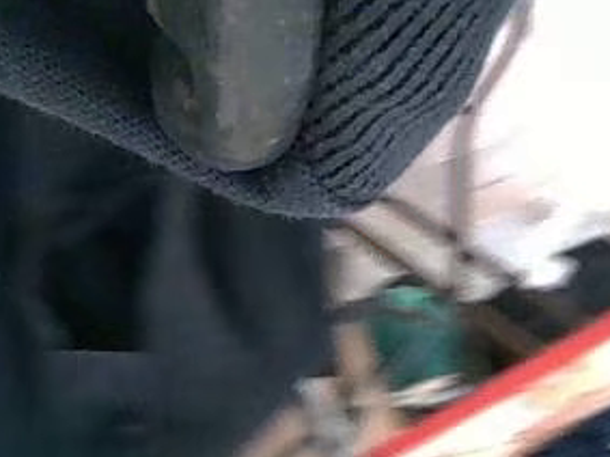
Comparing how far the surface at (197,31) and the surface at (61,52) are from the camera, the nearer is the surface at (197,31).
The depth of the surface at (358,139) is 7.9 centimetres.
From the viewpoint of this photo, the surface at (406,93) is 7.4 centimetres away.
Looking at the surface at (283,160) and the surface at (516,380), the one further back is the surface at (516,380).
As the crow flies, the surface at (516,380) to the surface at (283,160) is 80.5 centimetres.
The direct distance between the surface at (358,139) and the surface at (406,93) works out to 0.7 centimetres.
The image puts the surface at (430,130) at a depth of 8.0 centimetres.
